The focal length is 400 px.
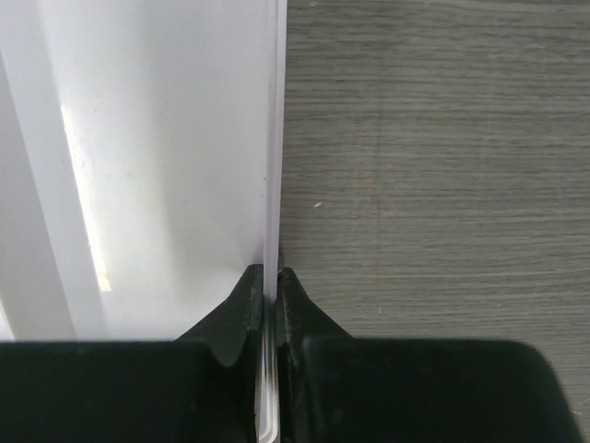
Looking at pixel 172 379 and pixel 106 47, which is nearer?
pixel 172 379

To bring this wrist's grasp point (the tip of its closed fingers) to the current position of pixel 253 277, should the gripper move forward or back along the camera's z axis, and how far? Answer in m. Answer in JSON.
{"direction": "back", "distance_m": 0.021}

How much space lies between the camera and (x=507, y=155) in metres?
0.14

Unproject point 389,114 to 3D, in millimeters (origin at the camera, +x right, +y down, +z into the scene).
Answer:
(31, -35, 133)

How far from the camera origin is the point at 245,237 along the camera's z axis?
0.485ft

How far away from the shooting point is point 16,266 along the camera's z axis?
0.472 ft

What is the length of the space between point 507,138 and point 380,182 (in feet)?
0.15

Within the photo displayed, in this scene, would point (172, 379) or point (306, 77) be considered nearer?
point (172, 379)

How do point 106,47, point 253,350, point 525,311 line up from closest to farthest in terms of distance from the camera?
point 253,350 → point 106,47 → point 525,311

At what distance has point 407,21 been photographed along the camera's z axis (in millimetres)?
121

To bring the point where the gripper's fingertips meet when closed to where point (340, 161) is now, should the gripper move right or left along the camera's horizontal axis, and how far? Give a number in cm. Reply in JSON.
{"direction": "right", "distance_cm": 2.6}

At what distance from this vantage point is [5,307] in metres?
0.15

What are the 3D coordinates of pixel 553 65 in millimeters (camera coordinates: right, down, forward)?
(83, -50, 131)

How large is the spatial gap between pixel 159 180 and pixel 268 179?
3.8cm

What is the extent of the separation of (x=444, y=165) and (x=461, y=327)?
7.7 centimetres

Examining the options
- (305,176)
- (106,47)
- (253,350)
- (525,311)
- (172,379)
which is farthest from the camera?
(525,311)

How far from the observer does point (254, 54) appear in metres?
0.12

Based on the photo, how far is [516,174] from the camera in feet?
0.48

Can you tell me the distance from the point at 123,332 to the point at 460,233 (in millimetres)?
142

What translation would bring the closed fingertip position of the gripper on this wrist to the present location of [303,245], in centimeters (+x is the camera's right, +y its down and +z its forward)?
(1.3, -1.1, 0.2)

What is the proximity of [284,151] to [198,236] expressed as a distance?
45 mm

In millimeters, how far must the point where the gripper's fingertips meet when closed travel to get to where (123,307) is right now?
62

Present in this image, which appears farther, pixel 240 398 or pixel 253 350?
pixel 253 350

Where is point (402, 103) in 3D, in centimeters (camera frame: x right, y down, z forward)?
(3.5, -3.8, 13.1)

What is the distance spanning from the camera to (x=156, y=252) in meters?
0.15

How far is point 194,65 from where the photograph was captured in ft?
0.39

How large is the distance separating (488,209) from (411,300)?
1.85 inches
